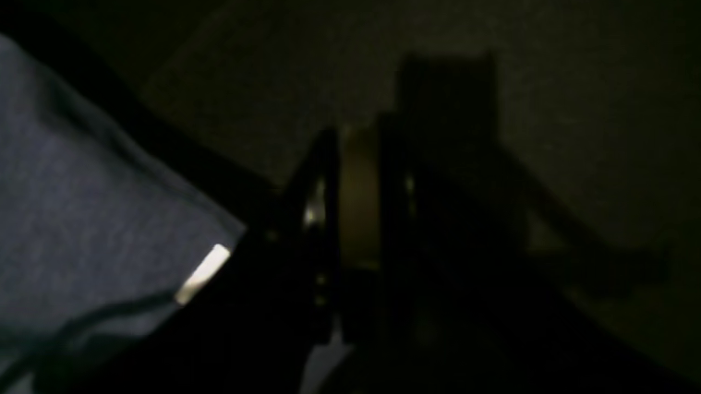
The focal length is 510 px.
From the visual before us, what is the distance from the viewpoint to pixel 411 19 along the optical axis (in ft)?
0.648

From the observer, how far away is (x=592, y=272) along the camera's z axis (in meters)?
0.185

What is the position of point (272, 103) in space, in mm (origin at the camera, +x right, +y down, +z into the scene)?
(-30, -37, 197)

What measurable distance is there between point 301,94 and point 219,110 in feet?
0.107

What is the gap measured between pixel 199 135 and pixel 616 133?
0.525 feet

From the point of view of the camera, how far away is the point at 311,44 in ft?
0.651

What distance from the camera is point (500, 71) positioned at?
0.193 meters

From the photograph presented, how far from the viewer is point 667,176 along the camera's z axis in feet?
0.608

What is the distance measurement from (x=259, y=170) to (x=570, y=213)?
118mm

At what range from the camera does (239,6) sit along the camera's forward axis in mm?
202

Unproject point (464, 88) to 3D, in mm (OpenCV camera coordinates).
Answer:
(44, -43, 193)

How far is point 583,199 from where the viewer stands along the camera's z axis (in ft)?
0.613

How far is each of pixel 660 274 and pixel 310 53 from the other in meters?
0.156

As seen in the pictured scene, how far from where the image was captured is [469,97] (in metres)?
0.193

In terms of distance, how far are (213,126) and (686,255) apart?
0.184 meters

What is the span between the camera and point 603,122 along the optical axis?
18.9 cm

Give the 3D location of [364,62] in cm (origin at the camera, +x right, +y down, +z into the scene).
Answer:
(0.6, -5.3, 19.7)

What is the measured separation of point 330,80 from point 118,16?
0.091m
